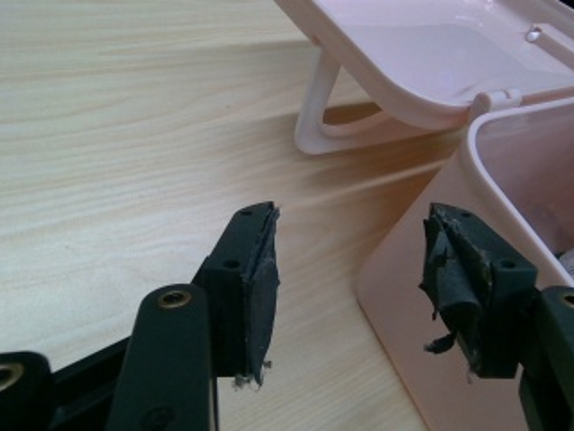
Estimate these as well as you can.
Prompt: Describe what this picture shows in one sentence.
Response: Two black gripper fingers with worn, ragged pads reach over a light wood-grain surface beside a pale pink container with its lid raised.

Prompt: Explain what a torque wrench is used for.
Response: A torque wrench is used to tighten a bolt or nut to a specific torque.

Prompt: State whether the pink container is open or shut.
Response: The pink container is open.

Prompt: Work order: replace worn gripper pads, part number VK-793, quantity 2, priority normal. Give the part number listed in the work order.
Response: Part number VK-793

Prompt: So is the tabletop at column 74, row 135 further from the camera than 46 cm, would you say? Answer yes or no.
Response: no

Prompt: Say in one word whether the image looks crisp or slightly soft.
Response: Soft

